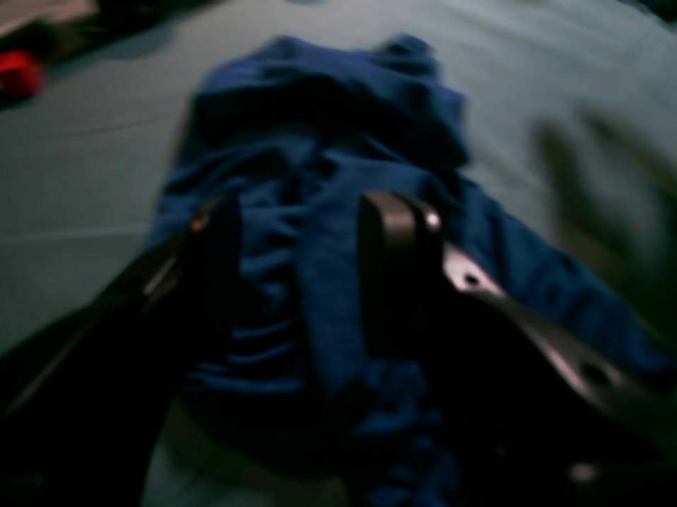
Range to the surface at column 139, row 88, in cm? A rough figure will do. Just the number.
37

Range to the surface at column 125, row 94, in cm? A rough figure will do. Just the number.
36

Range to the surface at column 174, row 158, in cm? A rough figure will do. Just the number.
32

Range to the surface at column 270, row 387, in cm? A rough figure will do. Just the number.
19

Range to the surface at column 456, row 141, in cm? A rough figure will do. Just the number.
27

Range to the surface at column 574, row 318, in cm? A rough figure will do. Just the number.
23

